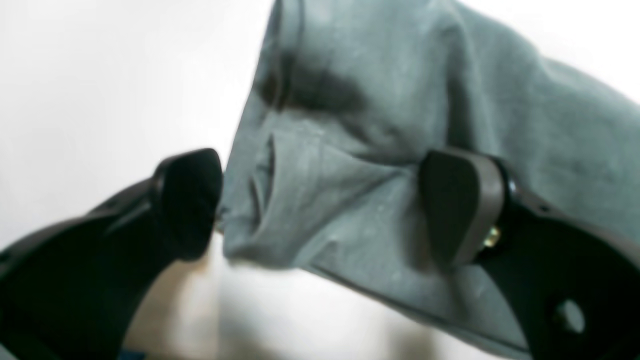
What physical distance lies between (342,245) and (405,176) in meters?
0.036

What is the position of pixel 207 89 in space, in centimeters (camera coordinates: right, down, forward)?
(-4.8, -3.8, 11.1)

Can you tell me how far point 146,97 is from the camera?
10.9 centimetres

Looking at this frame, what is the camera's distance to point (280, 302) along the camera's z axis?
12.8cm

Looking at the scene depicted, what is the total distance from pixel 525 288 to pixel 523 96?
76 mm

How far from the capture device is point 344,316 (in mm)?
128

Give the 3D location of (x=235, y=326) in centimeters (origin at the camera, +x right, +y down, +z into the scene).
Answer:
(-4.4, 7.0, 13.2)

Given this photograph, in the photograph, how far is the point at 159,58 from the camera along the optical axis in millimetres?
108

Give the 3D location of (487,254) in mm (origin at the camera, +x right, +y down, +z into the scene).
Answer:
(44, 19, 74)

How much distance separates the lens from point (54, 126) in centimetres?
11.1

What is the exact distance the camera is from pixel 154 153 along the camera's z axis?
11.4cm

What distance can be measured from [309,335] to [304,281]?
0.100ft

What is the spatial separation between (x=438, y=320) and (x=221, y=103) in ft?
0.407

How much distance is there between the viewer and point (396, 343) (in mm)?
129

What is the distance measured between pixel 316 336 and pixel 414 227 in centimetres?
7.4

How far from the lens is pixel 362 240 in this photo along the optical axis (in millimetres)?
103

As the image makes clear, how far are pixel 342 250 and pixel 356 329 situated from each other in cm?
5.3

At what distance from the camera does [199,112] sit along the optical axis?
11.2 centimetres
